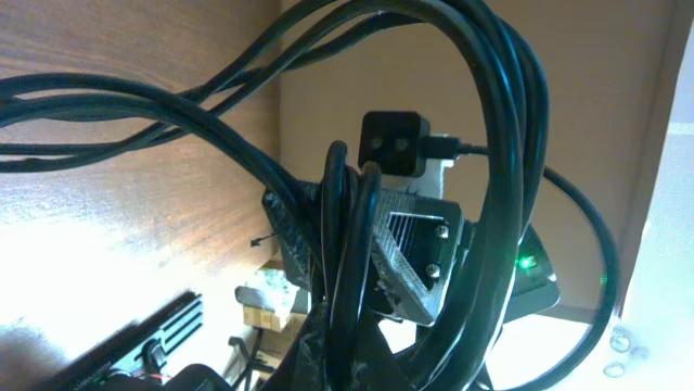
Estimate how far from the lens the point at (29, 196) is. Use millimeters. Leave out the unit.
325
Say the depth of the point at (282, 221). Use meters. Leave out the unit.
0.17
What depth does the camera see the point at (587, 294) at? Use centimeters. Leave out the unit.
76
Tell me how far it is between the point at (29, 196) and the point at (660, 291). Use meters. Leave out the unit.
2.93
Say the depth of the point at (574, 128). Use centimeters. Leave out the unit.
69
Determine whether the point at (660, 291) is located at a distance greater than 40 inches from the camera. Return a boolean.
true
